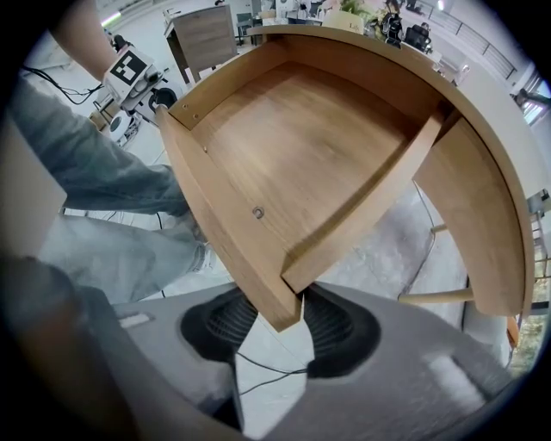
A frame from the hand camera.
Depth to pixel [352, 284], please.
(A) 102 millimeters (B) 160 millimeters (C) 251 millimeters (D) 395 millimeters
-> (D) 395 millimeters
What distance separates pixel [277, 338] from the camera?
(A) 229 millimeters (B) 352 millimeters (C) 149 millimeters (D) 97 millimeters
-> (B) 352 millimeters
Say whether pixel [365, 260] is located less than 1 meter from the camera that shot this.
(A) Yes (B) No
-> (A) Yes
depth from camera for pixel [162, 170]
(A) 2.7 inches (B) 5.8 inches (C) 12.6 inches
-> (C) 12.6 inches
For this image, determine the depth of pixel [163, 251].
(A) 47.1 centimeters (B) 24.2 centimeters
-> (B) 24.2 centimeters
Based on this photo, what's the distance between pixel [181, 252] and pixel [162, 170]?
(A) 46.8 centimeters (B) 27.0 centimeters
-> (B) 27.0 centimeters
